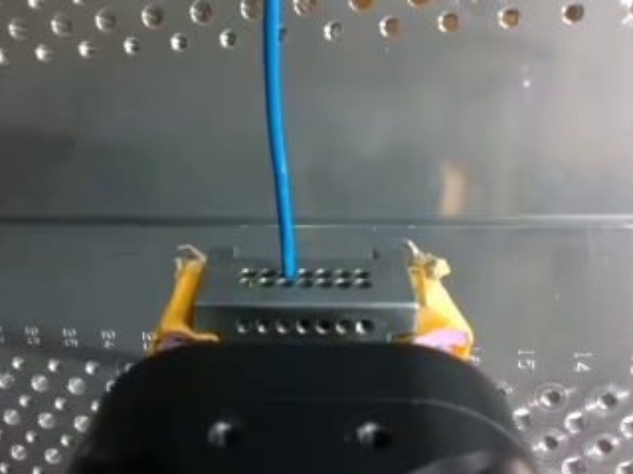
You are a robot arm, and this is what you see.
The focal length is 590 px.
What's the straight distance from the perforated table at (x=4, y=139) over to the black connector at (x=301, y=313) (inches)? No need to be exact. Around 9 inches
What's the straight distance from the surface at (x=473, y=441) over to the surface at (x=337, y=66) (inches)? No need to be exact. Around 8 inches
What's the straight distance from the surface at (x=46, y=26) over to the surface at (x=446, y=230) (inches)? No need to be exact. Around 8 inches
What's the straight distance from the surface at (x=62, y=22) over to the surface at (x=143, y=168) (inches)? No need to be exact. Around 3 inches
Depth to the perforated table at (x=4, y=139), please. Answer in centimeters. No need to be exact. Around 28 centimeters
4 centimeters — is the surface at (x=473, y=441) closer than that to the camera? No
